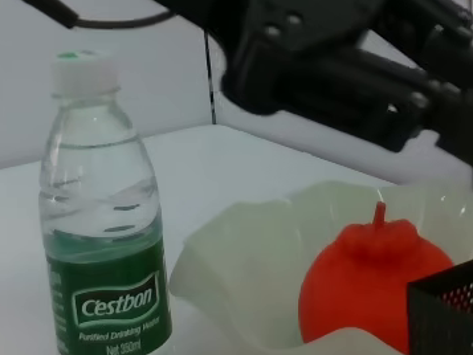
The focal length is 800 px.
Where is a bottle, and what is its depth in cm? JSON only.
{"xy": [100, 198], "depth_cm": 38.4}
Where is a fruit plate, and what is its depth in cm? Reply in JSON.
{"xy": [240, 269], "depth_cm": 48.4}
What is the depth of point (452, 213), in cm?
51.2
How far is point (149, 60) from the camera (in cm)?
94.1
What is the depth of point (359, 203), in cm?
53.5
